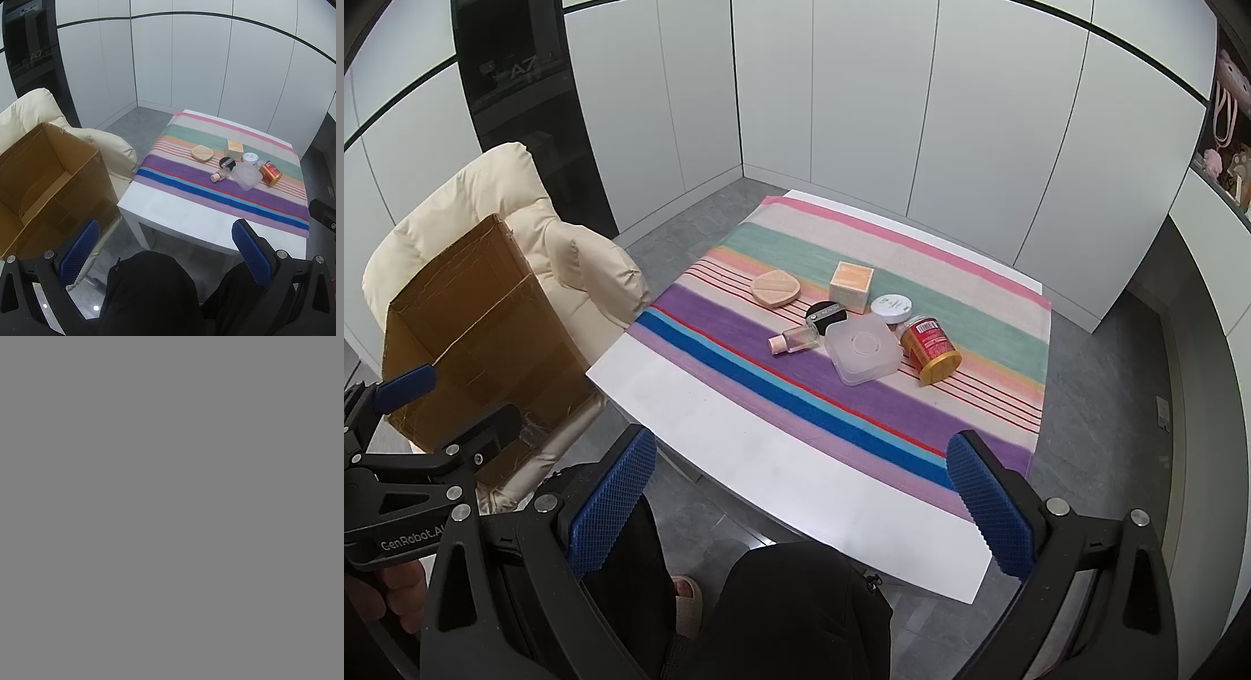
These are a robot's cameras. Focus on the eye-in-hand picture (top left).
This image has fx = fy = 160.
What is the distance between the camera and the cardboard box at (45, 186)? That's 433 mm.
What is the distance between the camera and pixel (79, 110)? That's 1052 mm.
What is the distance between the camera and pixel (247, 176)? That's 418 mm.
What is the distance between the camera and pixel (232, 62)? That's 934 mm.
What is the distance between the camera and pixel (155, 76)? That's 1342 mm.
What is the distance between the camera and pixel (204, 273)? That's 651 mm.
